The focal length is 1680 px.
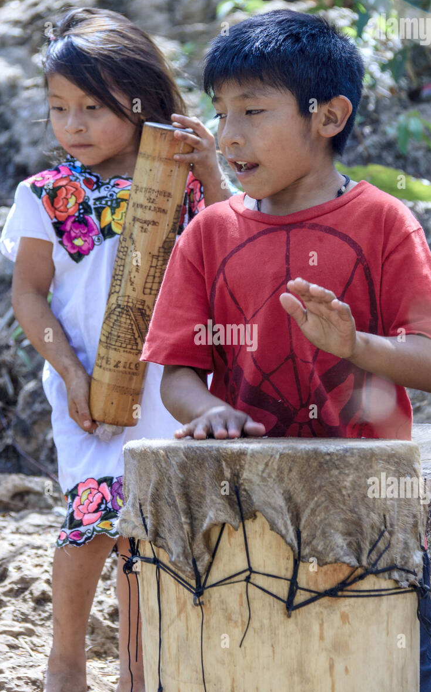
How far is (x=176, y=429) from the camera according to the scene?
15.8 ft

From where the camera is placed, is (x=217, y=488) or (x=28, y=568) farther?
(x=28, y=568)

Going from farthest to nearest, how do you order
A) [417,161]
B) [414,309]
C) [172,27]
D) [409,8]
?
[172,27]
[417,161]
[409,8]
[414,309]

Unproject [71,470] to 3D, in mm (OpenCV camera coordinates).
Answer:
(-397, 343, 4620)

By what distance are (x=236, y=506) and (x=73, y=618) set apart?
1.74 metres

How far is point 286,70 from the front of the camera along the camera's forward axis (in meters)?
3.43

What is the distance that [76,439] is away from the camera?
4.69 metres

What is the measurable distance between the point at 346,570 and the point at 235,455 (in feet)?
0.89

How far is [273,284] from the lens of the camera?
11.3 feet

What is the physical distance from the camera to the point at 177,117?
442cm

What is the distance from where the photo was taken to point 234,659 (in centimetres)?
292

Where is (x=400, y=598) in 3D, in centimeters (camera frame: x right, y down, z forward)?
(32, 44, 290)

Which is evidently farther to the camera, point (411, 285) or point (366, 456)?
point (411, 285)

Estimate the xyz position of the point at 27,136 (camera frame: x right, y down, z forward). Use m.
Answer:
(-1.40, -1.56, 12.53)

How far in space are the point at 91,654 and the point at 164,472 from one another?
312 cm

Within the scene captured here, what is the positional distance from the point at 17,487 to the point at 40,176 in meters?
3.43

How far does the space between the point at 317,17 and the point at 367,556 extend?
1434 mm

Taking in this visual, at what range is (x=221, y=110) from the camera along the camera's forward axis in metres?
3.52

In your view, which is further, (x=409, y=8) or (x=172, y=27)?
(x=172, y=27)

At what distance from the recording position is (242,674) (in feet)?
9.57

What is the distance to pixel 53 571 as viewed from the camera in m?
4.56

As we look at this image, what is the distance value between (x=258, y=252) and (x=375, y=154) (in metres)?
7.94

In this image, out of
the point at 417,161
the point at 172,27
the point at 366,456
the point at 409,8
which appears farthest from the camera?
the point at 172,27
